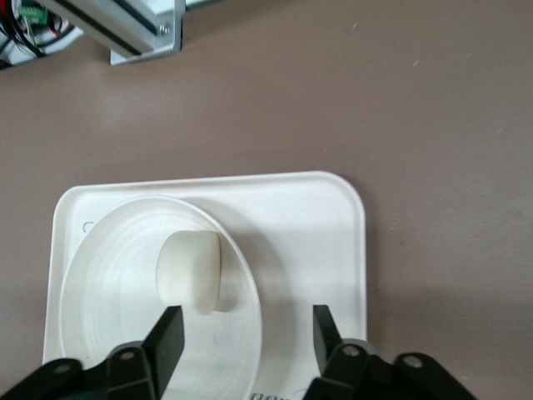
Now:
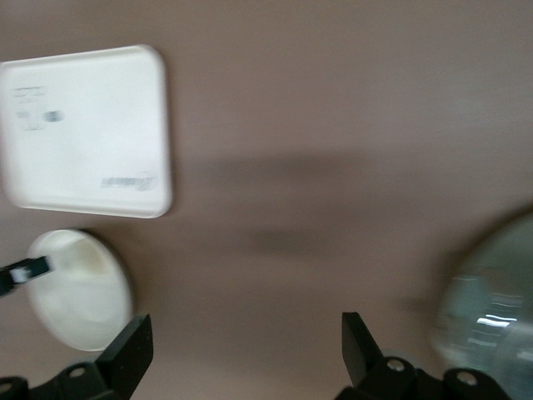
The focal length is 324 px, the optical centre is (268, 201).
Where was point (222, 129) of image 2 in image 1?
[508, 333]
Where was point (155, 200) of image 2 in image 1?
out of view
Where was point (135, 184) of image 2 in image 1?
out of view
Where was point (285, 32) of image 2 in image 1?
out of view
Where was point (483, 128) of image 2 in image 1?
out of view
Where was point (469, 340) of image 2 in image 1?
out of view
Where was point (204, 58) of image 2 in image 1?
[462, 199]
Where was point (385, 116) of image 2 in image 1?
out of view
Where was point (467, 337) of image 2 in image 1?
out of view
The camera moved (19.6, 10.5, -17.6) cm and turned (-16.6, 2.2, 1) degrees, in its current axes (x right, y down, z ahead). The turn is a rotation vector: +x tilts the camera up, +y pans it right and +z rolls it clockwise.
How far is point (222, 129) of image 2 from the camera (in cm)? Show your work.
In image 1: (508, 333)
Lens distortion: small
With the camera's turn undone = (508, 333) rotated by (16.6, -2.2, -1) degrees = (475, 227)
Parallax in x = 475 - 222 = 253 px
Pixels from centre = 475 - 268 = 207 px
Depth = (focal length * move right - pixels from centre * move ahead) / parallax = (324 * 19.6 - 207 * (-17.6)) / 253 = (6350.4 - (-3643.2)) / 253 = 9993.6 / 253 = 39.5 cm
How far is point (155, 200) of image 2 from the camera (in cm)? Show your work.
In image 1: out of view, so can't triangulate
Depth ≈ 43.7 cm
